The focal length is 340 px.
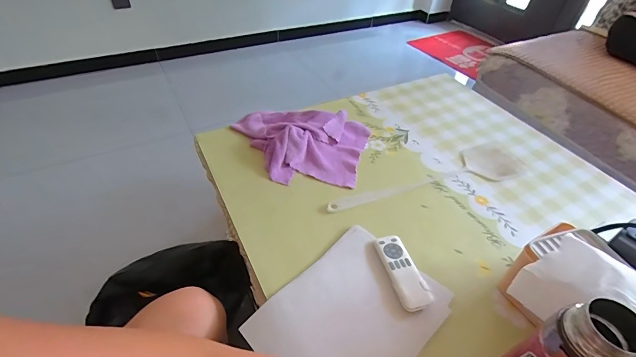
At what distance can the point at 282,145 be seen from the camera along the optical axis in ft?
2.316

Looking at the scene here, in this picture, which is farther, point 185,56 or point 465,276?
point 185,56

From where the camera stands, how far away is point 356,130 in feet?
2.605

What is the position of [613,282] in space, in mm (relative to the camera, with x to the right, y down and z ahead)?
(313, 110, 359)

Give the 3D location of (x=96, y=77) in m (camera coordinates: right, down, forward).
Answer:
(-1.217, -0.558, 1.864)

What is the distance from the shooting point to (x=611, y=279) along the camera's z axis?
36.2 cm

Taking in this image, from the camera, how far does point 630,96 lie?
1.117 meters

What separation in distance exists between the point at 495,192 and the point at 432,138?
0.648ft

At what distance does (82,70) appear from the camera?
1.783m

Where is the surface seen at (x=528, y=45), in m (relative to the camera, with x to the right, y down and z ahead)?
(0.927, -0.586, 1.498)

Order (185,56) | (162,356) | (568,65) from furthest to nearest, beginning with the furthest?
(185,56) > (568,65) > (162,356)

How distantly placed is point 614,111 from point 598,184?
54.5 centimetres

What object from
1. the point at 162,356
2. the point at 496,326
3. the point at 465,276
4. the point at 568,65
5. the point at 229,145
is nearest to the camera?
the point at 162,356

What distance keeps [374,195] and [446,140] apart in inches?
10.81

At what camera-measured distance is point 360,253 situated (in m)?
0.547

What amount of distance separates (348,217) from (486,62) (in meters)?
1.164

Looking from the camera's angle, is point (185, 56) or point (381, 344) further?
point (185, 56)

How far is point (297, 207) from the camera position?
63.2 cm

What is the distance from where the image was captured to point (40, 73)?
1.687 metres

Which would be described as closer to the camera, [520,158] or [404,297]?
[404,297]

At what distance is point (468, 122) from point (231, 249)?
0.687 m

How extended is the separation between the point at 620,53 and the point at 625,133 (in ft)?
1.962

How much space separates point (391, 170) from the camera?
0.717 m
